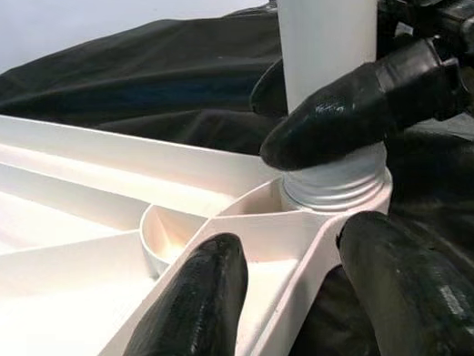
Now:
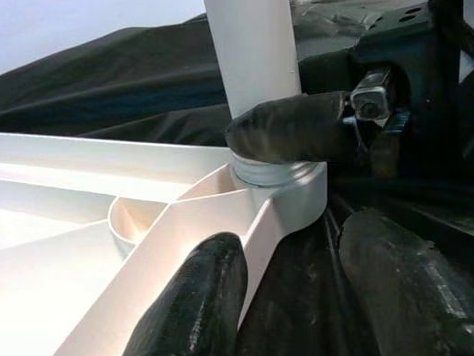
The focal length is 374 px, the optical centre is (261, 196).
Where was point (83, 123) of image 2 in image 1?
[114, 113]
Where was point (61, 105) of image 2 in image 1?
[93, 93]
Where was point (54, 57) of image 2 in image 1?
[88, 44]
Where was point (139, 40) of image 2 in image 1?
[176, 31]
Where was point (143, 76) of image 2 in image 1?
[178, 68]
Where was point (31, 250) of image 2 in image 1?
[53, 248]
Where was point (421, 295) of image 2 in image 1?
on the gripper
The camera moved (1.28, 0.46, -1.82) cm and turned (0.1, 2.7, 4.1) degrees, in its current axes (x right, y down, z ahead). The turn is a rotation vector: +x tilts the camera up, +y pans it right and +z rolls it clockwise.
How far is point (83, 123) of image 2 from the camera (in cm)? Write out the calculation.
Match in image 1: (114, 113)
Lens distortion: small
With the camera's turn undone = (114, 113) rotated by (-0.1, -2.7, -4.1) degrees = (88, 124)
Disparity in x = 88 - 83 = 5 px, too small to triangulate
Depth by eye ≈ 33.4 cm
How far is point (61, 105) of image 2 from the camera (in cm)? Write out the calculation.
Match in image 1: (93, 93)
Lens distortion: small
With the camera's turn undone = (93, 93) rotated by (-0.1, -2.7, -4.1) degrees = (64, 105)
Disparity in x = 64 - 61 = 3 px, too small to triangulate
Depth by eye ≈ 35.7 cm
